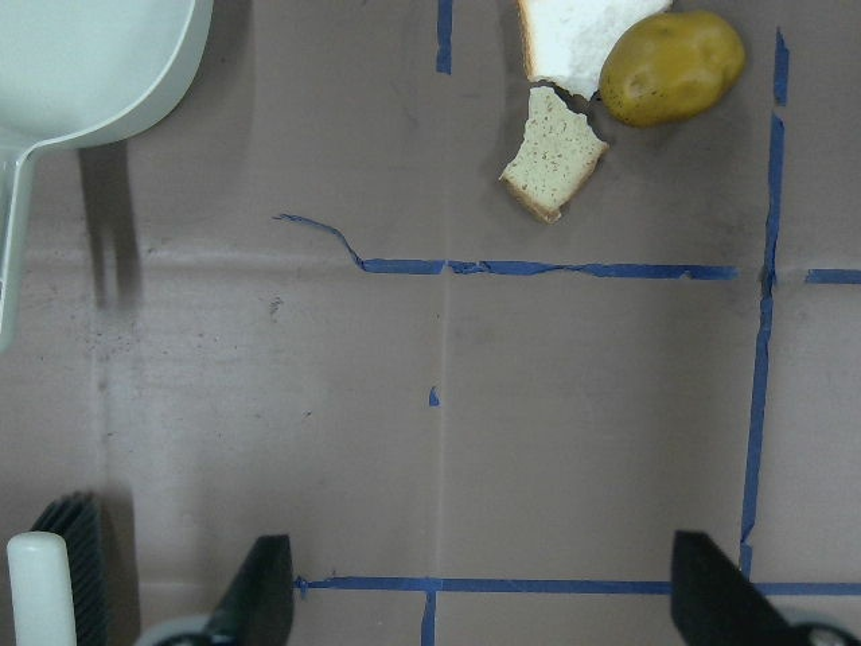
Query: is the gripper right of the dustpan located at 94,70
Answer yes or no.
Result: yes
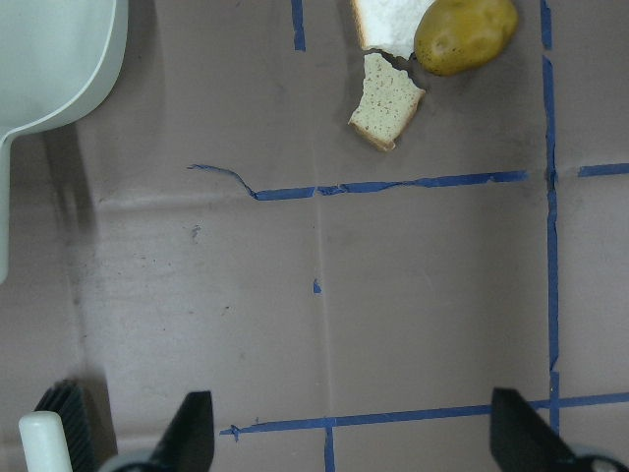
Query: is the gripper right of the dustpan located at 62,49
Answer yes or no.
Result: yes
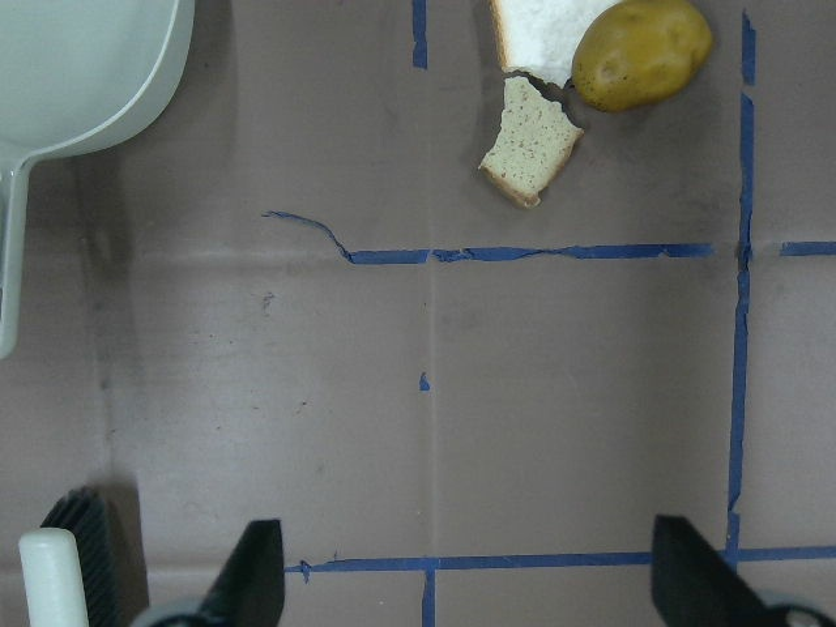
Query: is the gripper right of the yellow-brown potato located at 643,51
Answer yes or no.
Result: no
